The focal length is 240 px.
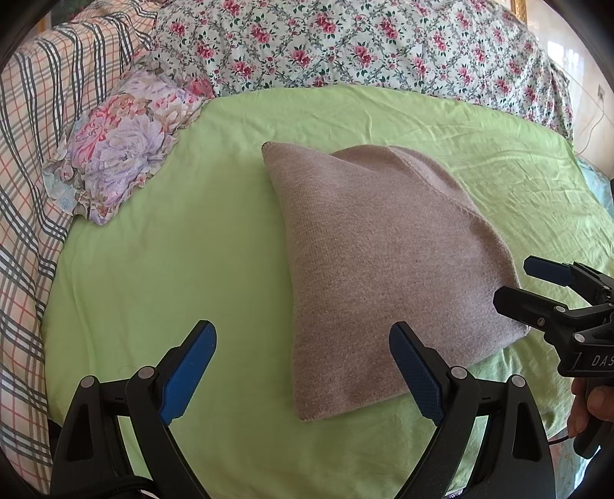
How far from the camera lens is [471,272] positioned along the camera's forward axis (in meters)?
0.176

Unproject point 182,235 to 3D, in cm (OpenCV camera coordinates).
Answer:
(-16.6, -2.9, 29.3)

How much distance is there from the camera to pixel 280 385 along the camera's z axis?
176 millimetres

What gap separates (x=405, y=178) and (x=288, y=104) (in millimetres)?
357

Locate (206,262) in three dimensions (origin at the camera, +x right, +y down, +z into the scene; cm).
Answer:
(-11.4, 0.8, 26.2)

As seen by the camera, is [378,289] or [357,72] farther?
[357,72]

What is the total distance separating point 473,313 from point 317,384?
0.470 feet

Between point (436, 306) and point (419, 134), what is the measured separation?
391mm

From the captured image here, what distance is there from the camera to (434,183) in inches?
9.45

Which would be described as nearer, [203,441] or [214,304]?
[203,441]

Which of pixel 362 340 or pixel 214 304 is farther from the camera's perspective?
pixel 214 304

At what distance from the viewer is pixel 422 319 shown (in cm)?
15.7

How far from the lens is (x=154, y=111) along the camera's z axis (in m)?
0.390

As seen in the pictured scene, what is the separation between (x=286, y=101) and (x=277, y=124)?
91 mm

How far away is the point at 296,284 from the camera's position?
0.606 feet

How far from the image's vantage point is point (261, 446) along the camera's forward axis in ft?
0.467

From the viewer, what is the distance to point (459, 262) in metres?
0.178
